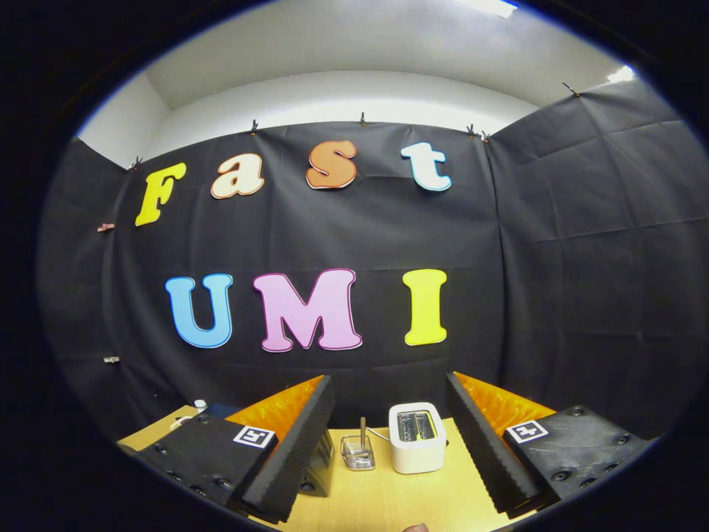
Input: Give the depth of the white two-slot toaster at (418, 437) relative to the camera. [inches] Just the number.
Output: 14.6
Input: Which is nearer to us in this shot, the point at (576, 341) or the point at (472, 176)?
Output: point at (576, 341)
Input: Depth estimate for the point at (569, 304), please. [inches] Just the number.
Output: 21.3
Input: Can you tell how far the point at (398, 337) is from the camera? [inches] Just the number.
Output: 30.4
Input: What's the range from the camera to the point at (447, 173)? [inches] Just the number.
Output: 34.8
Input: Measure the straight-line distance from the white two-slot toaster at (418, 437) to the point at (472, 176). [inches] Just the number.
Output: 42.6
